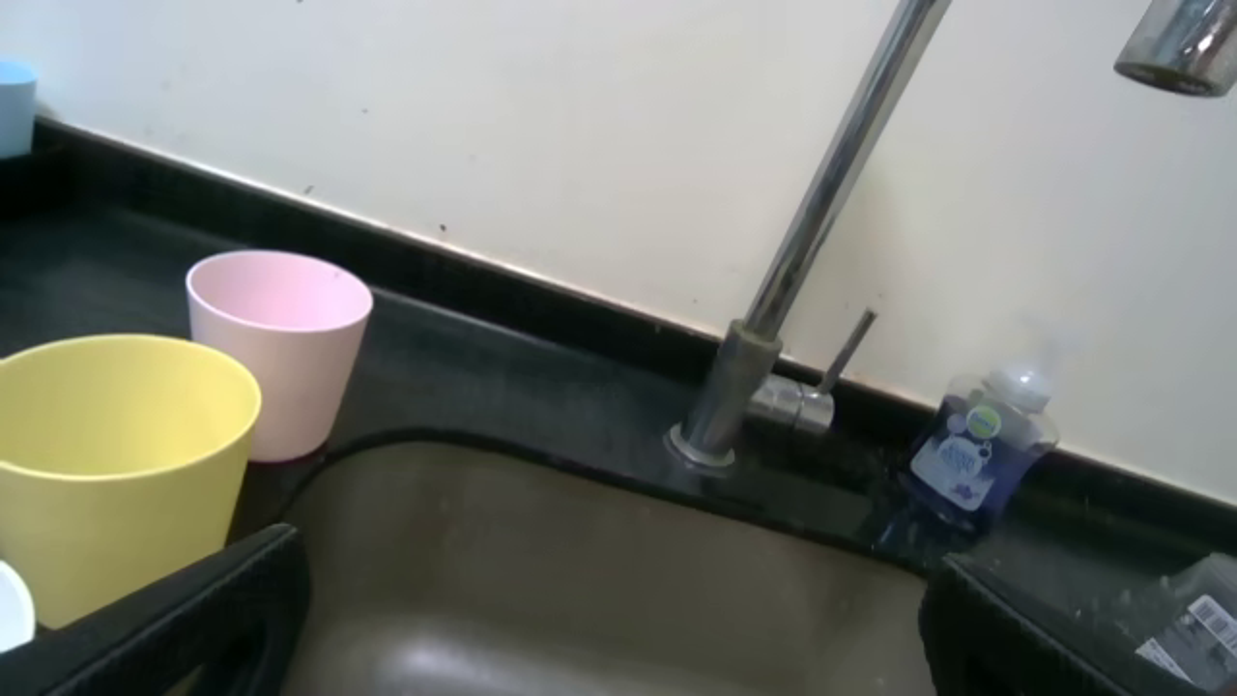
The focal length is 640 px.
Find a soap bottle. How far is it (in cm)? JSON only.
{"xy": [977, 455], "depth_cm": 44.2}
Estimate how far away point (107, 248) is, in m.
0.408
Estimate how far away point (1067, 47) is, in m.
0.413
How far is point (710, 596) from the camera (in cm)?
41.7
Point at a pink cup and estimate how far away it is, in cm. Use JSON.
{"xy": [281, 348], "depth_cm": 27.7}
